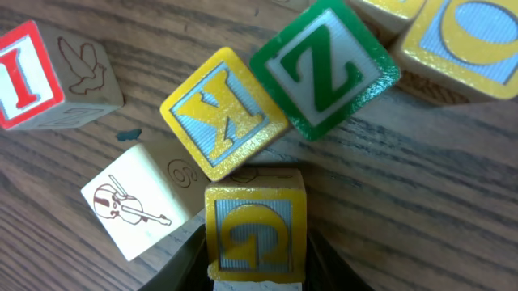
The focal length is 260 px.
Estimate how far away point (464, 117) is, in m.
0.091
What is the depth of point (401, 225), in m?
0.099
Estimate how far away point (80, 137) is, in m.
0.124
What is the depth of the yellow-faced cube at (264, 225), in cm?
7.5
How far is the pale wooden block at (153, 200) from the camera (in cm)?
8.5
